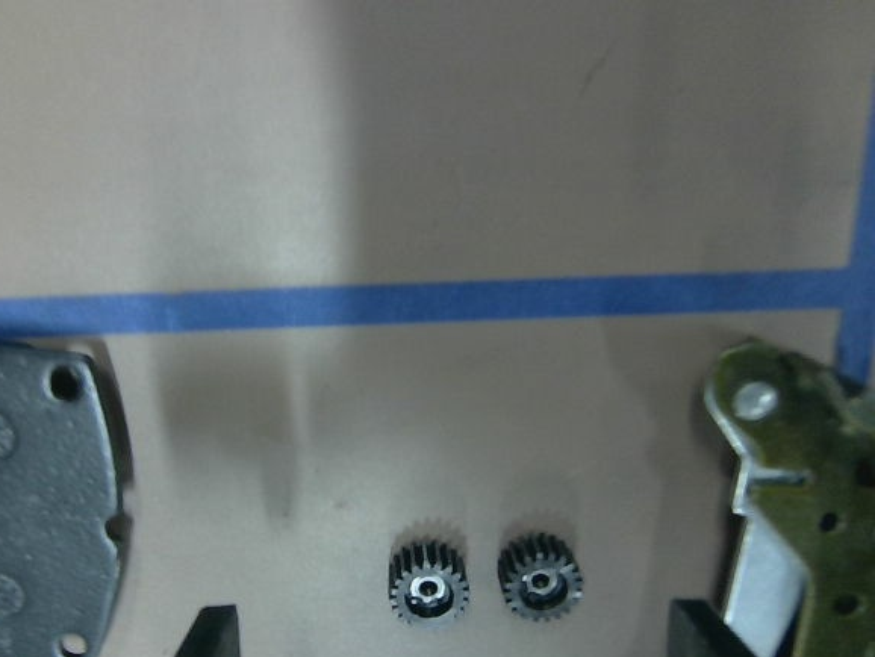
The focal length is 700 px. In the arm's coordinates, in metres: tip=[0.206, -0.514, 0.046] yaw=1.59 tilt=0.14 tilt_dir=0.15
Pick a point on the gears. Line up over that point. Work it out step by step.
Gears: pixel (429, 577)
Going straight down, the gripper lands at: (439, 553)
Offset right in the image ≈ -0.003 m
Offset up in the image ≈ -0.007 m
Image right, in the arm's axes = (cos(yaw), sin(yaw)) = (cos(1.59), sin(1.59)) = (-0.019, 1.000)
Image up, in the arm's axes = (-sin(yaw), cos(yaw)) = (-1.000, -0.019)
Move = offset right · image right + offset up · image up = -0.003 · (-0.019, 1.000) + (-0.007) · (-1.000, -0.019) = (0.007, -0.003) m
Target = tip + move = (0.206, -0.514) + (0.007, -0.003) = (0.213, -0.517) m
Length of the move = √(0.007² + (-0.003)²) = 0.008 m
Lined up before moving (within 0.02 m)? 0.008 < 0.02, so yes
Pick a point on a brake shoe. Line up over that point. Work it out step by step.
Brake shoe: pixel (798, 516)
Going straight down, the gripper lands at: (439, 553)
Offset right in the image ≈ 0.088 m
Offset up in the image ≈ 0.013 m
Image right, in the arm's axes = (cos(yaw), sin(yaw)) = (cos(1.59), sin(1.59)) = (-0.019, 1.000)
Image up, in the arm's axes = (-sin(yaw), cos(yaw)) = (-1.000, -0.019)
Move = offset right · image right + offset up · image up = 0.088 · (-0.019, 1.000) + 0.013 · (-1.000, -0.019) = (-0.015, 0.088) m
Target = tip + move = (0.206, -0.514) + (-0.015, 0.088) = (0.191, -0.426) m
Length of the move = √((-0.015)² + 0.088²) = 0.089 m
Lined up before moving (within 0.02 m)? 0.089 ≥ 0.02, so no
